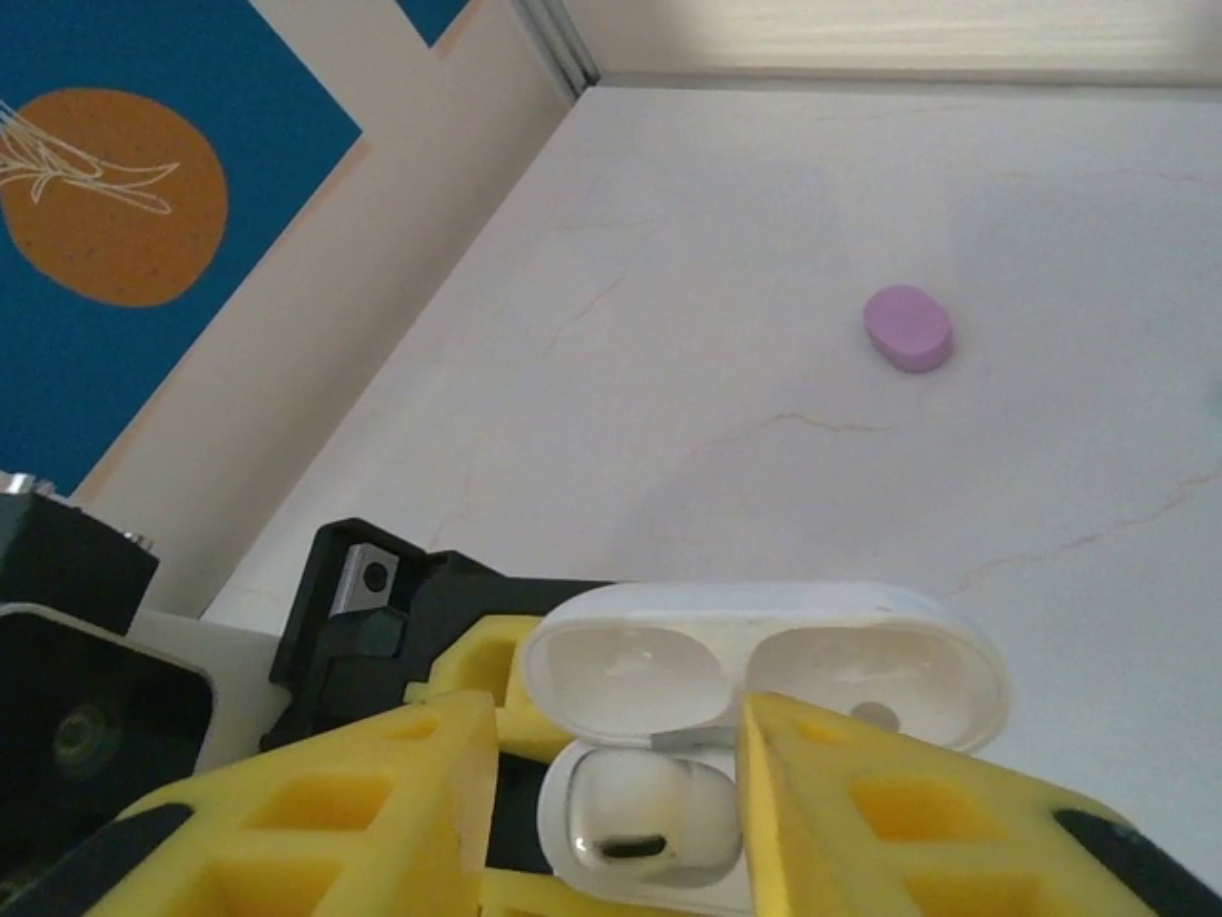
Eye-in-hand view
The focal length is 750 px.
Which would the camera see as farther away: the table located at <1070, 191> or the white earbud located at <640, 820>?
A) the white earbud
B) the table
B)
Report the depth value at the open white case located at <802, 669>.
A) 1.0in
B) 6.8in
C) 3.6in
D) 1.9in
C)
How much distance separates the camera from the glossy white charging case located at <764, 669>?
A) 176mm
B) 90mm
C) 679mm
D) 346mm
B)
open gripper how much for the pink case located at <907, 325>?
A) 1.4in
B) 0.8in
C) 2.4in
C)
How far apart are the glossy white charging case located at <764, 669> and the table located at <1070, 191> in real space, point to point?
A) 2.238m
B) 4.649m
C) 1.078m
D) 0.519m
D)
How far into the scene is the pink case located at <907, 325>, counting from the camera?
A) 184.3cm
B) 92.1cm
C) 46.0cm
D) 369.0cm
C)
